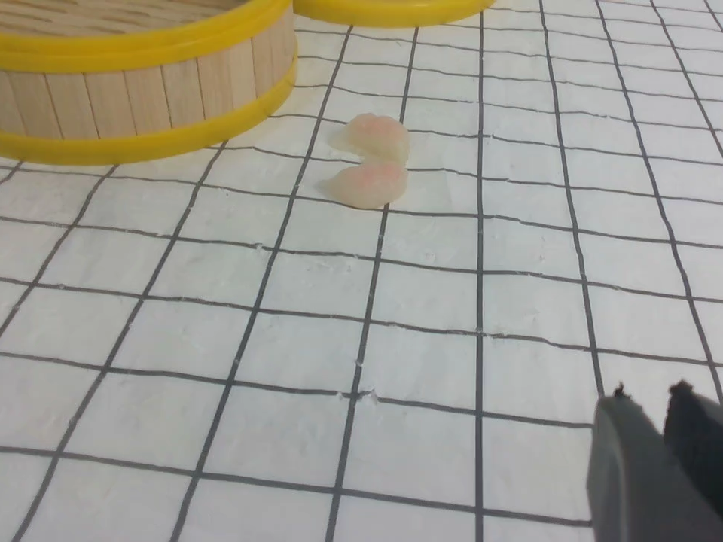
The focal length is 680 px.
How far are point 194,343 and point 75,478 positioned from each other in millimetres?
68

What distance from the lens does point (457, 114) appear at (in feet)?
1.40

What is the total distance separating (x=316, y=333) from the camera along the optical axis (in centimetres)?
28.8

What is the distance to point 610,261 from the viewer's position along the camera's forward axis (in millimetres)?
326

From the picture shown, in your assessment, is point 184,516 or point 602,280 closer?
point 184,516

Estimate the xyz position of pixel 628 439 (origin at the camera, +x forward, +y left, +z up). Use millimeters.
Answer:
(93, -37, -23)

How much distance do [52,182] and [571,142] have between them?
290mm

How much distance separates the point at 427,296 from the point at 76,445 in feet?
0.50

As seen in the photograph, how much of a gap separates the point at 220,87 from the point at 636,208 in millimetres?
232

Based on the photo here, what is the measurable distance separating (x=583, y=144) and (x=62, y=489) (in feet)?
1.06

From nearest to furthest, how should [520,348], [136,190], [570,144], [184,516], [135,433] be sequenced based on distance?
[184,516]
[135,433]
[520,348]
[136,190]
[570,144]

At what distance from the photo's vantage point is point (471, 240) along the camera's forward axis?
1.100ft

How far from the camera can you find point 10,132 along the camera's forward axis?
0.37m

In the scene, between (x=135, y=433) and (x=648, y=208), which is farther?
(x=648, y=208)

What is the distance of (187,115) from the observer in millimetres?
375

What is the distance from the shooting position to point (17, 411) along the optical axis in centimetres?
25.6

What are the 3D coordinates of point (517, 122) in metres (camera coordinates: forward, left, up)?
(0.422, -0.097, 0.092)

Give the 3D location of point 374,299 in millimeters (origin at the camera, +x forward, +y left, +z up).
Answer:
(303, -6, -13)

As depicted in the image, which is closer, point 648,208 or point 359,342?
point 359,342

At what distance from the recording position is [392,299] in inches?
11.94

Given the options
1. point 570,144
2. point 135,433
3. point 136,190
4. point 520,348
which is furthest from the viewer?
point 570,144

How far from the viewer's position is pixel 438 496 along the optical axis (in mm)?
233

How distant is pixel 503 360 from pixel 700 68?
0.33 m
